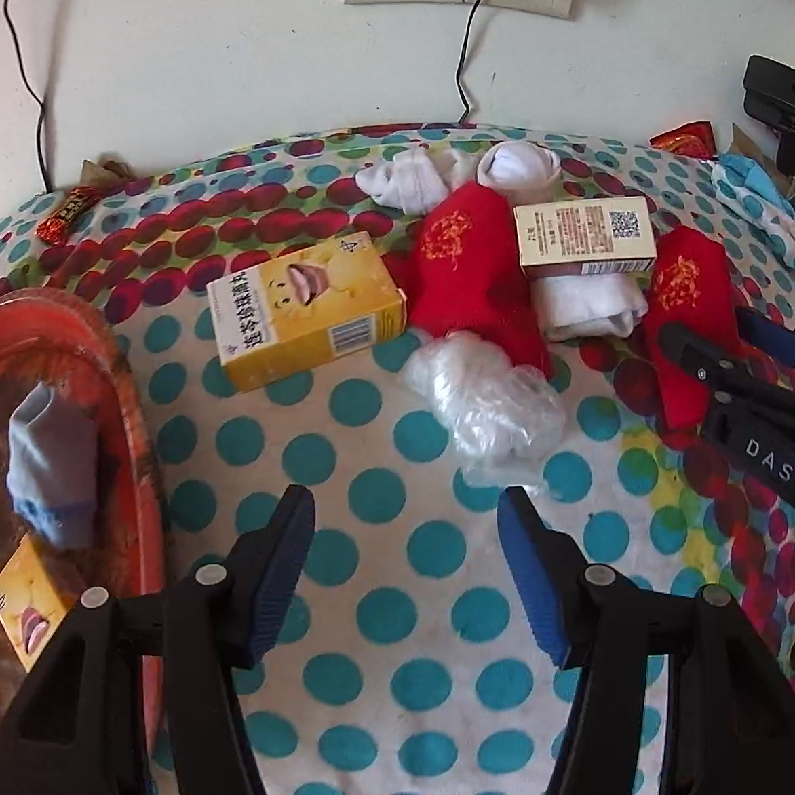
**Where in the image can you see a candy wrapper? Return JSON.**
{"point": [69, 215]}

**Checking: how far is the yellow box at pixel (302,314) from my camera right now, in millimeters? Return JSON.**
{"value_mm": 178}

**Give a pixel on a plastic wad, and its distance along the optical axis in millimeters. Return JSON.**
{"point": [486, 402], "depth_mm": 156}

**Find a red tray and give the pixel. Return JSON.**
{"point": [139, 428]}

